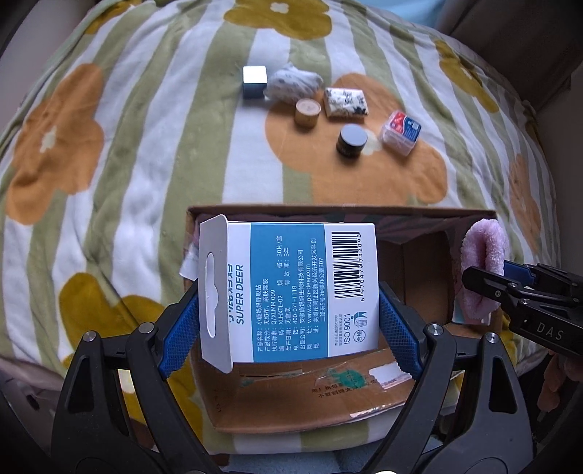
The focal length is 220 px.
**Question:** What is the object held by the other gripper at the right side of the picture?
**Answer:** It is a crumpled, pale pink and white item.

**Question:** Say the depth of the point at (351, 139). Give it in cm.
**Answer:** 26.4

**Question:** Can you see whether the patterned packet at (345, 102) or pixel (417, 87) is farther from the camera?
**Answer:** pixel (417, 87)

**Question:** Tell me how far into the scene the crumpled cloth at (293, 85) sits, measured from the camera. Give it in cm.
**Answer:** 28.1

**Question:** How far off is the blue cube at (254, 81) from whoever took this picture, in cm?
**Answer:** 27.5

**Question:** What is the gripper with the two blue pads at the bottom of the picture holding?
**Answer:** A blue and white printed carton

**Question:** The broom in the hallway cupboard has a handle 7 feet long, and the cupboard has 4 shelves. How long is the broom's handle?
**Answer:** 7 feet

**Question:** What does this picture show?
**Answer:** A gripper holds a printed carton above an open cardboard box on a striped, flowery cloth, with several small objects nearby and a second gripper at the right.

